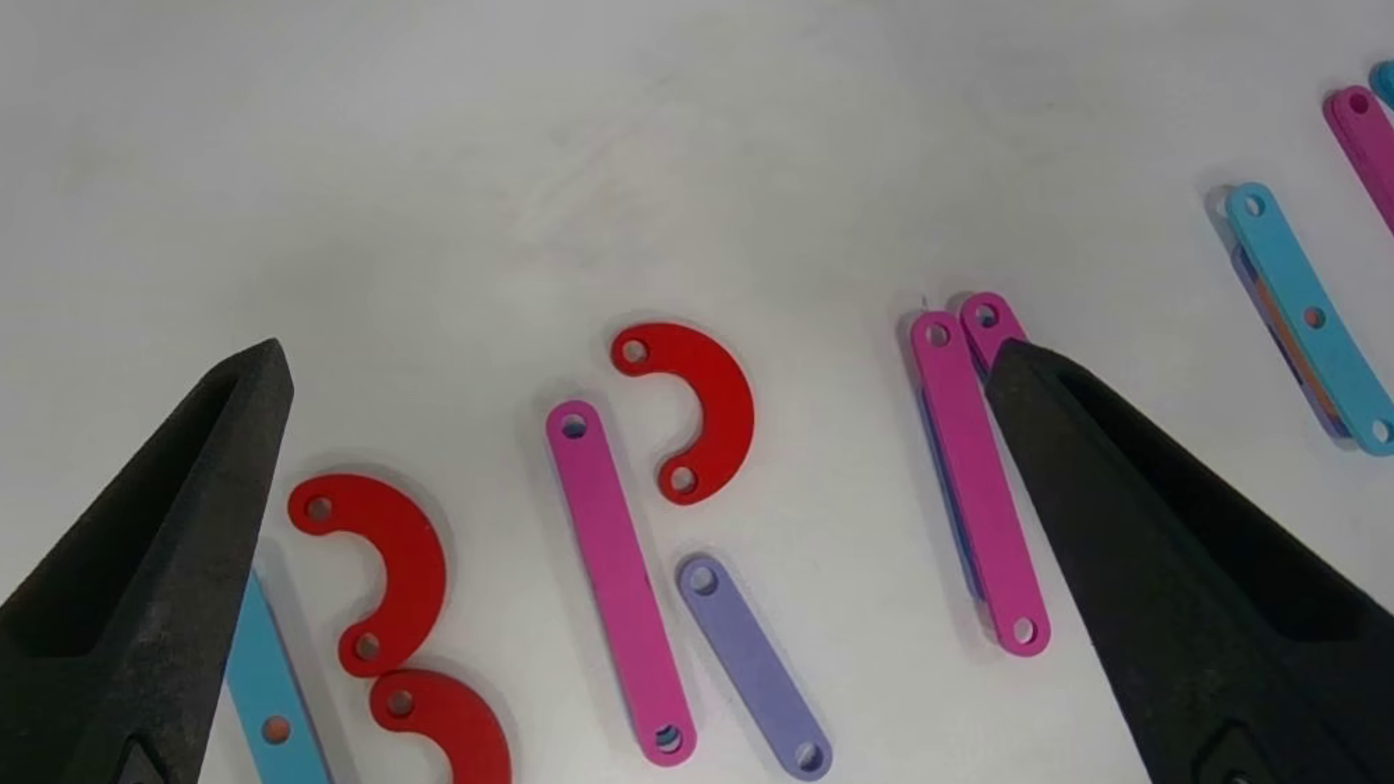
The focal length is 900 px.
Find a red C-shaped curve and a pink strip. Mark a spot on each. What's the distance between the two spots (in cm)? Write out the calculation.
Red C-shaped curve: pixel (340, 501), depth ≈ 31.5 cm
Pink strip: pixel (614, 557), depth ≈ 31.9 cm
Offset in the image plane ≈ 9.8 cm
Depth offset = 31.9 - 31.5 = 0.4 cm
Straight-line distance = √(offset in the image plane² + depth offset²) = √(9.8² + 0.4²) = 9.8 cm
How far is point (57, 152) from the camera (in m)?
0.34
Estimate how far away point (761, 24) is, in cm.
36.7
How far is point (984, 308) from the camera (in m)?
0.35
